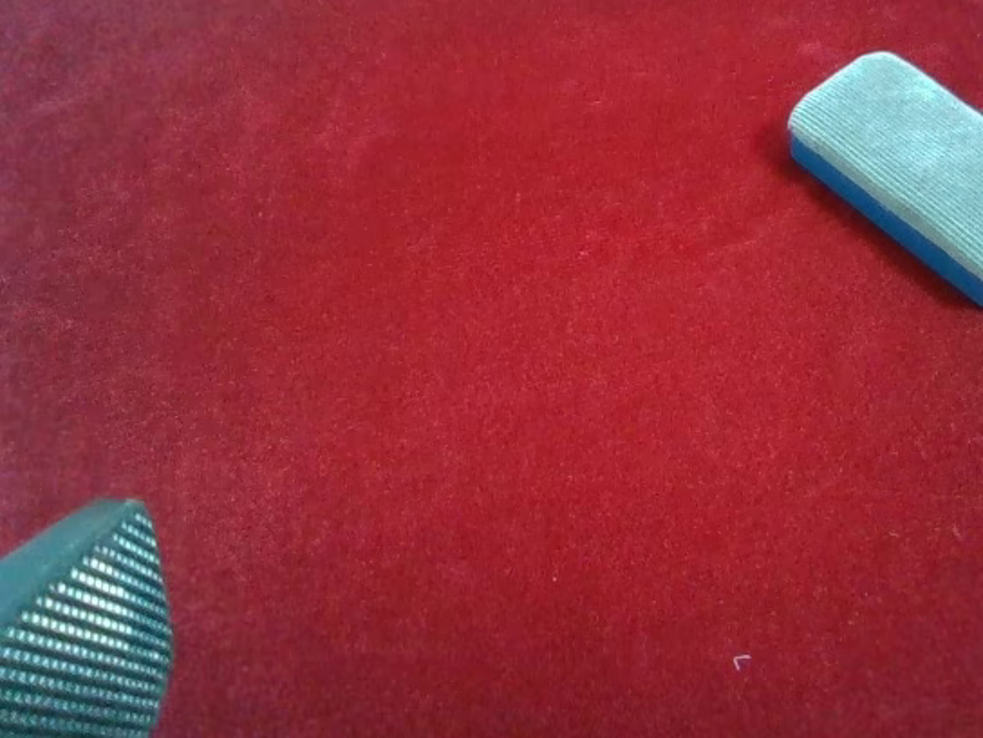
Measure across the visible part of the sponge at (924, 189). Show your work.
Actual size ≈ 5.6 cm
Endpoints: (890, 234), (982, 116)
Apparent size = √((982 − 890)² + (234 − 116)²) = 150 px
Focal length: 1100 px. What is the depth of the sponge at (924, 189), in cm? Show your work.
Distance from the camera = focal length × actual size ÷ apparent size = 1100 × 5.6 ÷ 150 = 41.1 cm
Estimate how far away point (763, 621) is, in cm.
35.5
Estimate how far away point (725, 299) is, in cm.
42.2
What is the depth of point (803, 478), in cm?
38.0
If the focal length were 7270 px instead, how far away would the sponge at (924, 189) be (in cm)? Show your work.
Distance from the camera = focal length × actual size ÷ apparent size = 7270 × 5.6 ÷ 150 = 271.4 cm
